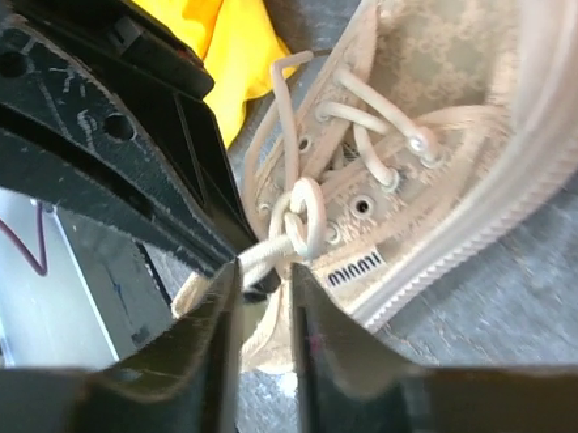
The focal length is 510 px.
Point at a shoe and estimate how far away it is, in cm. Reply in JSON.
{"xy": [483, 67], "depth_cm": 17.5}
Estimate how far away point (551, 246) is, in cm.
19.8
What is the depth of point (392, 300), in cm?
23.4
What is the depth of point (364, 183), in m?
0.19
